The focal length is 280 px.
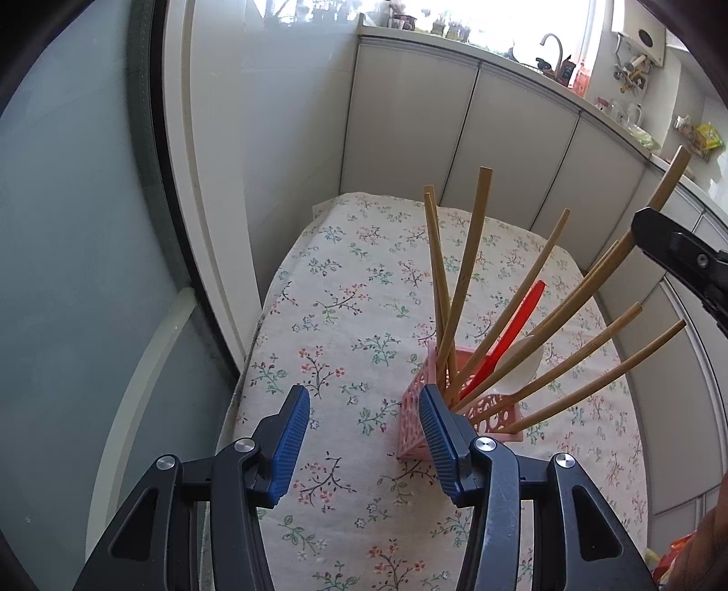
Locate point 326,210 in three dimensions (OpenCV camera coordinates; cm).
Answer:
(-8.9, -24.4, 59.4)

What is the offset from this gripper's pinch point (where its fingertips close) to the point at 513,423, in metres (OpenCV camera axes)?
(0.110, 0.042, 0.046)

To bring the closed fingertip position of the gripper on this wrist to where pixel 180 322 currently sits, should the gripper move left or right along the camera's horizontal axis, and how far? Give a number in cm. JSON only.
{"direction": "left", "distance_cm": 12.9}

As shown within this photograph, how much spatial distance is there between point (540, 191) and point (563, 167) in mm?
149

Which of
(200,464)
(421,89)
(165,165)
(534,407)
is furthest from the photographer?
(421,89)

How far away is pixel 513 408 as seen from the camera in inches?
7.35

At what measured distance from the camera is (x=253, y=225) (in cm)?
47.0

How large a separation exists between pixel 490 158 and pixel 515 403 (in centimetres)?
96.5

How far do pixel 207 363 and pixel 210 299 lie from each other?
7.1cm

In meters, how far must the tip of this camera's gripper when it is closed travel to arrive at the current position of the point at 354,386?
0.163

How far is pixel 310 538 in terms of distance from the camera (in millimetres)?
186

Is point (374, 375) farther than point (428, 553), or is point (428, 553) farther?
point (374, 375)

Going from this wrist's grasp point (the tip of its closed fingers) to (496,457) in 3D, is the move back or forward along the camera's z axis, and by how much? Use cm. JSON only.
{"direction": "back", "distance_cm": 6.3}

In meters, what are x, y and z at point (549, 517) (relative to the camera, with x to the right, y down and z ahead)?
(0.049, 0.053, 0.048)

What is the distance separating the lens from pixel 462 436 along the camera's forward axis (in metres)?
0.080

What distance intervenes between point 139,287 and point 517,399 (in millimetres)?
270

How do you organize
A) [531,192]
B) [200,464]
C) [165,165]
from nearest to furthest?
1. [200,464]
2. [165,165]
3. [531,192]

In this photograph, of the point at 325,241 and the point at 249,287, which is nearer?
the point at 249,287

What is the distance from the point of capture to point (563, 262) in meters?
0.541

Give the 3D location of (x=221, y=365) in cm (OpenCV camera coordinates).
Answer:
(-14.2, 4.6, 24.9)

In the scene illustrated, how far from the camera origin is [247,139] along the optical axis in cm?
34.6

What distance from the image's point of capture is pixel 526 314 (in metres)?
0.196

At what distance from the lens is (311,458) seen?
0.771 feet

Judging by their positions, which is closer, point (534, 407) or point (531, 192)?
point (534, 407)

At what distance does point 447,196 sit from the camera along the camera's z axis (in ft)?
3.209

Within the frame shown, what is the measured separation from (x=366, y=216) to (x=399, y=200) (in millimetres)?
109

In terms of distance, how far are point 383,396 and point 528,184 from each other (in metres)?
1.017
